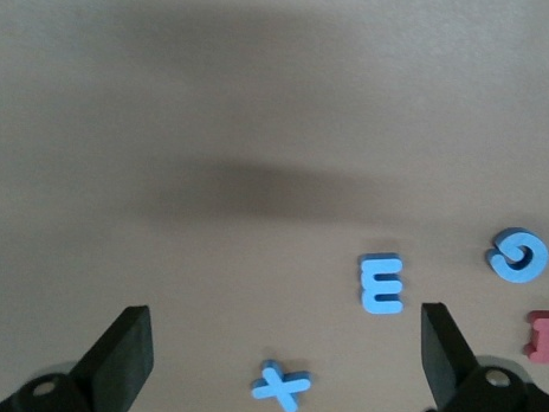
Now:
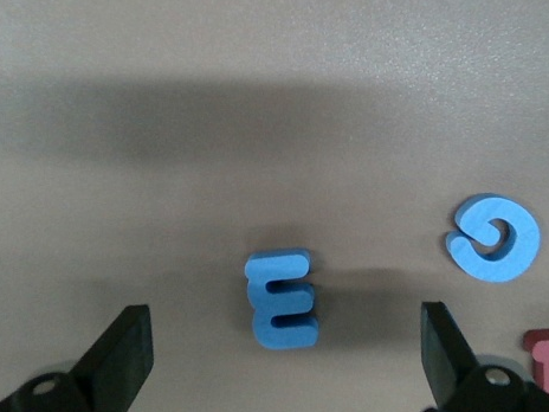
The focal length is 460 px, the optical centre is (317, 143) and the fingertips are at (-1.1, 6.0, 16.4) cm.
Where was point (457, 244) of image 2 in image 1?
[495, 258]
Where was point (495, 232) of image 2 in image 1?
[520, 253]
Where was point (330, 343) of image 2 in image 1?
[409, 312]
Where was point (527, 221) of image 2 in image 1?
[541, 249]
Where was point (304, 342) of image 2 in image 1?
[394, 310]
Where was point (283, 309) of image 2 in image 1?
[383, 290]
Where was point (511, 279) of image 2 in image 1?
[526, 281]
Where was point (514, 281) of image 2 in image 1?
[527, 282]
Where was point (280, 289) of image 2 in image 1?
[382, 278]
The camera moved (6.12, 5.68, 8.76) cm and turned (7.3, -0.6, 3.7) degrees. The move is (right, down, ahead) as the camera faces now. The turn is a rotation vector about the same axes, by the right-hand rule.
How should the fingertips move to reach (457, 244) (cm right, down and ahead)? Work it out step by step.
Same point in image 1: (495, 258)
Lens distortion: small
With the camera's turn undone = (495, 258) rotated by (-7.3, 0.6, -3.7) degrees = (517, 311)
Parallax in y = 311 − 244 = 67 px
Pixels from centre = 311 − 143 = 168 px
Depth = (focal length × move down − pixels from centre × move ahead) / parallax = (460 × 5.68 − 168 × 8.76) / 67 = (2612.8 − 1471.68) / 67 = 1141.12 / 67 = 17.0 cm
Right of the camera = (x − centre x) × depth / focal length = (457 − 317) × 17.0 / 460 = 5.2 cm
Down from the camera = (y − centre y) × depth / focal length = (244 − 143) × 17.0 / 460 = 3.7 cm
Offset = (right, down, depth) − fingertips = (5.2, 3.7, 17.0) − (-1.1, 6.0, 16.4) = (6.3, -2.3, 0.6) cm
Would the fingertips close on that exact spot? no
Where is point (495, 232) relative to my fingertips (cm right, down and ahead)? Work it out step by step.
Same point in image 1: (520, 253)
Lens distortion: small
With the camera's turn undone = (520, 253) rotated by (-7.3, 0.6, -3.7) degrees = (543, 304)
Parallax in y = 304 − 232 = 72 px
Pixels from centre = 304 − 143 = 161 px
Depth = (focal length × move down − pixels from centre × move ahead) / parallax = (460 × 5.68 − 161 × 8.76) / 72 = (2612.8 − 1410.36) / 72 = 1202.44 / 72 = 16.7 cm
Right of the camera = (x − centre x) × depth / focal length = (495 − 317) × 16.7 / 460 = 6.5 cm
Down from the camera = (y − centre y) × depth / focal length = (232 − 143) × 16.7 / 460 = 3.2 cm
Offset = (right, down, depth) − fingertips = (6.5, 3.2, 16.7) − (-1.1, 6.0, 16.4) = (7.6, -2.8, 0.3) cm
Would the fingertips close on that exact spot? no
